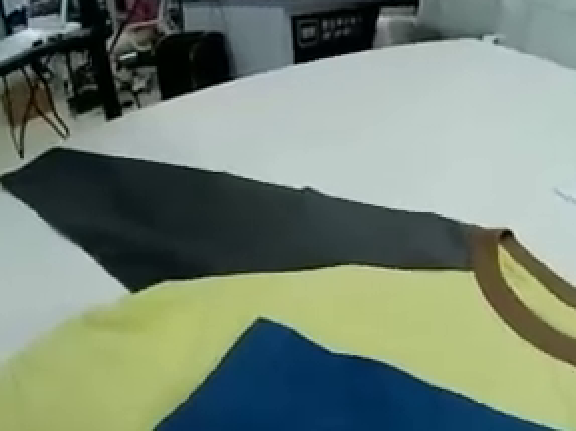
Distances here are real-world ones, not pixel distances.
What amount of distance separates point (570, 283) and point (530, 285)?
0.111 ft

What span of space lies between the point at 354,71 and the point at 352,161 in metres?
0.308

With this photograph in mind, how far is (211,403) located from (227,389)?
0.010 metres

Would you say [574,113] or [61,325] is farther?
[574,113]

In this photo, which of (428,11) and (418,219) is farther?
(428,11)

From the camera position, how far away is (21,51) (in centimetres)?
45.7

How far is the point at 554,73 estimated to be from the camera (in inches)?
26.70

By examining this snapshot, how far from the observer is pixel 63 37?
48.5 centimetres

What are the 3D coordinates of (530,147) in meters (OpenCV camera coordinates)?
(0.247, -0.076, 0.380)

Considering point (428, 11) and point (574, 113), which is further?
point (428, 11)

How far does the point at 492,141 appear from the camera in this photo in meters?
0.389

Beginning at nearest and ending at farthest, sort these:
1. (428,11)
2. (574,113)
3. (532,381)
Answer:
(532,381) → (574,113) → (428,11)

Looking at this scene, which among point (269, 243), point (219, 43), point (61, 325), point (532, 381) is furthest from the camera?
point (219, 43)

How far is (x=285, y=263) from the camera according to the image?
0.819 feet

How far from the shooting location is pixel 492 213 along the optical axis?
285 mm

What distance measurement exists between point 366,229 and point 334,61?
18.57 inches

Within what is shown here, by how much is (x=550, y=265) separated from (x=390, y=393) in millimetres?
149

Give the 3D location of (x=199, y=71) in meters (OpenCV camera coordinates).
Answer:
(-0.482, -0.814, 2.235)

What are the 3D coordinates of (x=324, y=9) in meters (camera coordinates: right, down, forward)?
(0.183, -1.039, 1.938)

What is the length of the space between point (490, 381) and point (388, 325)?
0.195 feet

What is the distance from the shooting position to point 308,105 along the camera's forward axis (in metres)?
0.483

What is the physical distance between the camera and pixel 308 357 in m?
0.190

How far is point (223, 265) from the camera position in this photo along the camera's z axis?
252 mm
